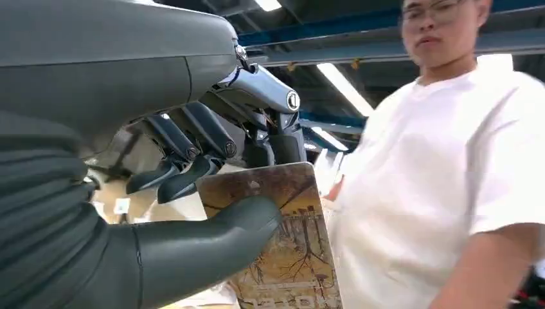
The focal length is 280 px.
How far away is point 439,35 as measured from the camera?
1.842 feet

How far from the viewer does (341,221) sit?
65.2 cm

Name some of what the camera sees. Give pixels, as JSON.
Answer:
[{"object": "card", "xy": [283, 244]}]

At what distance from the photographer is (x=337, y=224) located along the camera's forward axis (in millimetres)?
659

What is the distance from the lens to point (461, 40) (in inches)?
22.05
